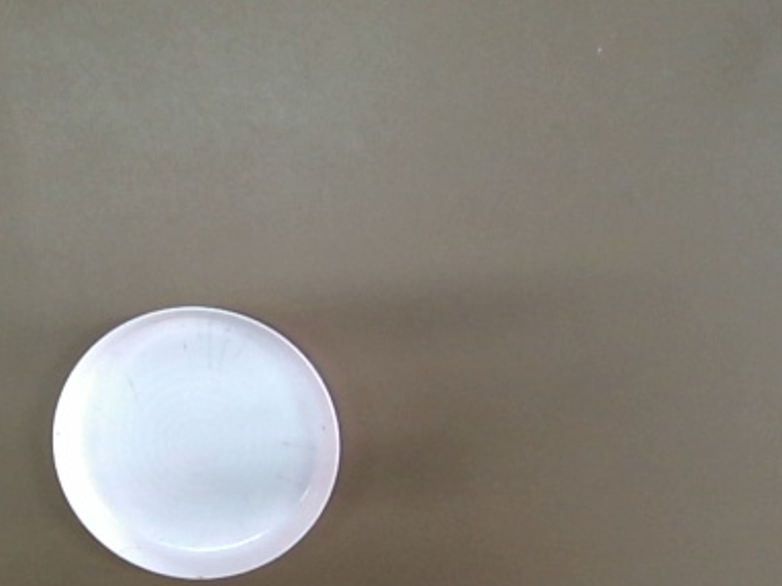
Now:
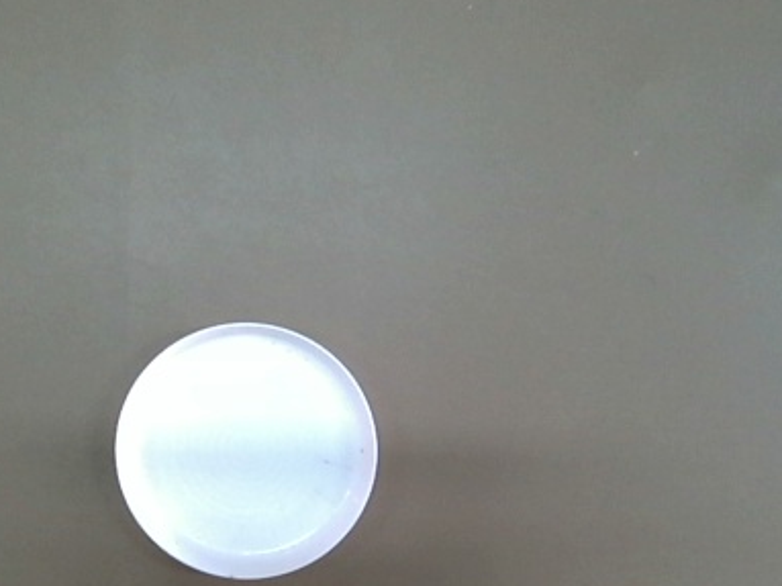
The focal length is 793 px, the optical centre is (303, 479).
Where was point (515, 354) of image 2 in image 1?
[481, 301]
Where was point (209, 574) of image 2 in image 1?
[176, 578]
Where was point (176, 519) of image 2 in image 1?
[133, 524]
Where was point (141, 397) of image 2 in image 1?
[73, 401]
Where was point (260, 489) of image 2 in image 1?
[218, 481]
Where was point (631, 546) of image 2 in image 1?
[628, 491]
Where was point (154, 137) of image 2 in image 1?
[38, 106]
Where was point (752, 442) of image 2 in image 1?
[754, 364]
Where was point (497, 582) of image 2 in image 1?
[486, 546]
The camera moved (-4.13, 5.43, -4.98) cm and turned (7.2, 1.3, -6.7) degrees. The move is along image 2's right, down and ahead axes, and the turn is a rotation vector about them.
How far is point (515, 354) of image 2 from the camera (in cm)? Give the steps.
In image 1: (481, 301)
Lens distortion: small
Without the rotation = (481, 301) rotated by (-7.2, -1.3, 6.7) degrees = (472, 424)
Parallax in y = 424 - 354 = 70 px
Pixels from centre = 424 - 479 = -55 px
Depth = (focal length × move down - pixels from centre × move ahead) / parallax = (793 × 5.43 - (-55) × (-4.98)) / 70 = (4305.99 - 273.9) / 70 = 4032.09 / 70 = 57.6 cm
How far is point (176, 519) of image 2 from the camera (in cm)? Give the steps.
In image 1: (133, 524)
Lens distortion: small
Without the rotation = (133, 524) rotated by (-7.2, -1.3, 6.7) degrees = (102, 604)
Parallax in y = 604 - 519 = 85 px
Pixels from centre = 604 - 479 = 125 px
Depth = (focal length × move down - pixels from centre × move ahead) / parallax = (793 × 5.43 - 125 × (-4.98)) / 85 = (4305.99 - (-622.5)) / 85 = 4928.49 / 85 = 58.0 cm
